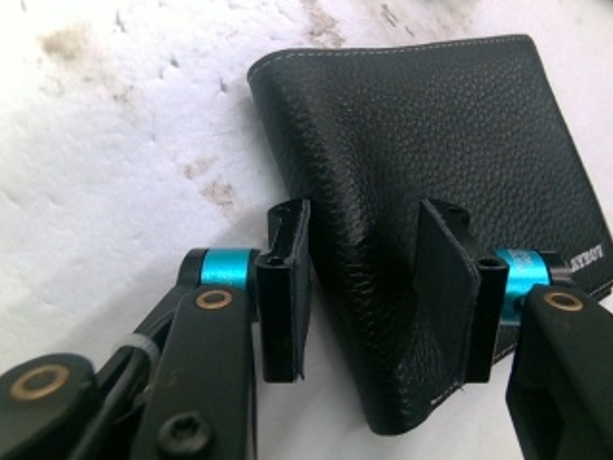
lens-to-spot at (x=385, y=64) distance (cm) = 12.0
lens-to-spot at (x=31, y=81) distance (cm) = 9.9
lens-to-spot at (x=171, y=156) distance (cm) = 10.7
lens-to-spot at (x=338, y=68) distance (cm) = 11.3
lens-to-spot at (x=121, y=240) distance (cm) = 9.7
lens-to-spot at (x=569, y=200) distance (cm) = 13.6
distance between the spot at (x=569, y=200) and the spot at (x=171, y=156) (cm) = 12.7
